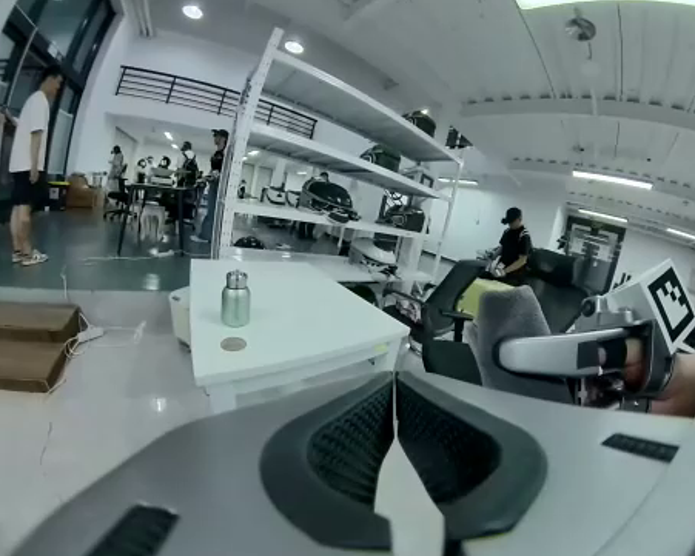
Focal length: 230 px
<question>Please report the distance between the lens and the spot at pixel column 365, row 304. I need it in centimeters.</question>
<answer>approximately 89 cm</answer>
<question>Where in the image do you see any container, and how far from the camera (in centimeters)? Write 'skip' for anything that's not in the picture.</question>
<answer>column 233, row 301, 57 cm</answer>
